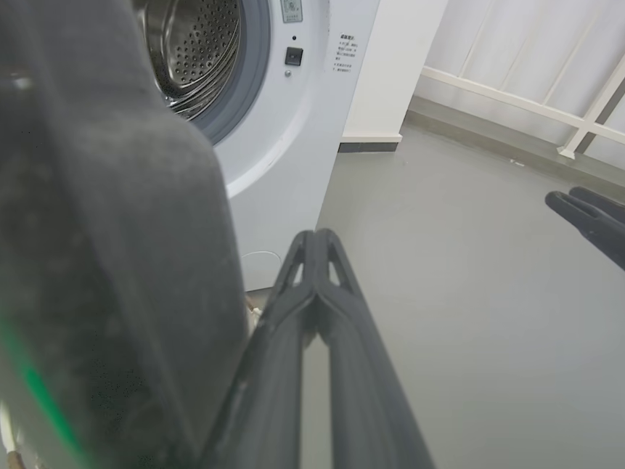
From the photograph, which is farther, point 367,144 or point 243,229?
point 367,144

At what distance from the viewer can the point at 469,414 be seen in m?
0.666

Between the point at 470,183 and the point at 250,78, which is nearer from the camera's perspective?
the point at 250,78

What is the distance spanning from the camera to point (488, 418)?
0.666 m

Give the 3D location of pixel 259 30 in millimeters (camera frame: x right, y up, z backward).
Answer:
(-65, 247, -422)

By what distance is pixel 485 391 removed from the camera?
27.85 inches

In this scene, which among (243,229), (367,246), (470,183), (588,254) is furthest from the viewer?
(470,183)

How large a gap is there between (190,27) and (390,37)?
68.3 centimetres

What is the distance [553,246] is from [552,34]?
99.0cm

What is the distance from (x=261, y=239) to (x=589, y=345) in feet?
2.764

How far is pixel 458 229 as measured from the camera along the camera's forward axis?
3.675 feet

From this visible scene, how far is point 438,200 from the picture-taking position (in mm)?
1239

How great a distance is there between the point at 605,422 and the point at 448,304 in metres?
0.380

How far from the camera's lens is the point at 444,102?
187.2cm

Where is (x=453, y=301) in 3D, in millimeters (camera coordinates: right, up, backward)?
(346, -166, -877)

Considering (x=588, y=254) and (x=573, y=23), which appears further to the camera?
(x=573, y=23)

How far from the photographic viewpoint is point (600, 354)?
32.98 inches

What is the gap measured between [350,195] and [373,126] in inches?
14.78

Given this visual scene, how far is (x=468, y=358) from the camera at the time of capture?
76.2 cm

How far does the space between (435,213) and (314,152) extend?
735mm

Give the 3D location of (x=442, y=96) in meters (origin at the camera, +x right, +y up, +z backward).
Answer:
(0.696, 0.738, -1.863)

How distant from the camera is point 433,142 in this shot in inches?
63.39

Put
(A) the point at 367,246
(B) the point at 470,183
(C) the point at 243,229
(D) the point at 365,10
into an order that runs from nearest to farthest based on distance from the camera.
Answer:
(D) the point at 365,10 → (C) the point at 243,229 → (A) the point at 367,246 → (B) the point at 470,183
